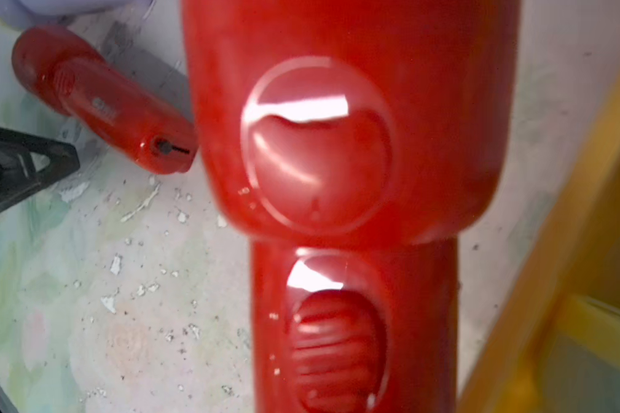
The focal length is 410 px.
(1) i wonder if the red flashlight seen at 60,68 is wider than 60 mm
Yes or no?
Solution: no
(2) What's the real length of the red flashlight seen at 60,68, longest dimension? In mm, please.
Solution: 123 mm
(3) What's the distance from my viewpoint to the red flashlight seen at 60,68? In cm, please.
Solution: 23.5 cm
